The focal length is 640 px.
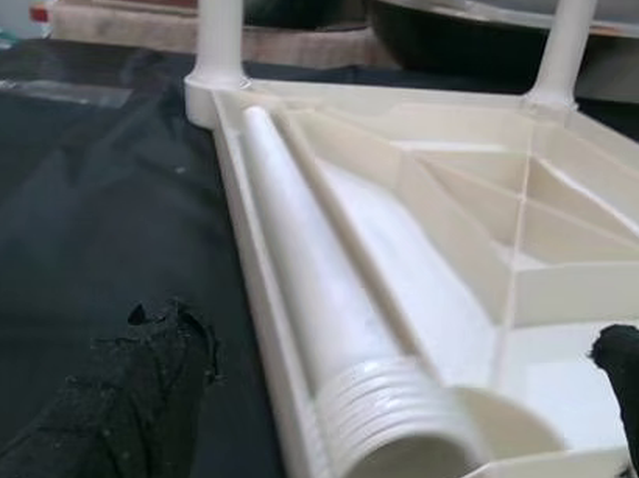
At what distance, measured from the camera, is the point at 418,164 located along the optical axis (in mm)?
440

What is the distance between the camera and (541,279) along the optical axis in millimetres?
313

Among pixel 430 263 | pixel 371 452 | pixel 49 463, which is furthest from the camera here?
pixel 430 263

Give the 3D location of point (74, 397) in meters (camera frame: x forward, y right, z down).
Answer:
(0.071, -0.027, 0.018)

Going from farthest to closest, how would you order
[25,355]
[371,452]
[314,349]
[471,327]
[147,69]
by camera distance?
1. [147,69]
2. [471,327]
3. [25,355]
4. [314,349]
5. [371,452]

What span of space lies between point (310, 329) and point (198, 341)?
0.14 metres

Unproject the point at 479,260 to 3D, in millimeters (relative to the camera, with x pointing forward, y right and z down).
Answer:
(343, 89, 12)

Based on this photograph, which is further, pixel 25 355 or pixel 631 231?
pixel 631 231

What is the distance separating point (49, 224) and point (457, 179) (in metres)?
0.25

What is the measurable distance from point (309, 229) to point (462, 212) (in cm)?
11.2

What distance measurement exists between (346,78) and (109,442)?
700 mm

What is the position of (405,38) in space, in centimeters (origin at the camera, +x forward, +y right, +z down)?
(81.2, 11.2, -25.8)

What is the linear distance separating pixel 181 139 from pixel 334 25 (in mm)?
647

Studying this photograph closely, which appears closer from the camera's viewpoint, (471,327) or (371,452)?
(371,452)

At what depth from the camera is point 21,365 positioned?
0.858 ft

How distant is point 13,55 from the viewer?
0.69 metres

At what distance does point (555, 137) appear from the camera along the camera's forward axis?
0.56m

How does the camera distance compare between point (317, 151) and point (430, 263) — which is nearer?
point (430, 263)

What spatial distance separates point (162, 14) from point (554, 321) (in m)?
0.85

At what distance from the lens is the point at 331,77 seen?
73.8 cm

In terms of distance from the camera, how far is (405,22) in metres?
0.79

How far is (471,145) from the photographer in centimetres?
55.4

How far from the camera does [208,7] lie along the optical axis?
549mm
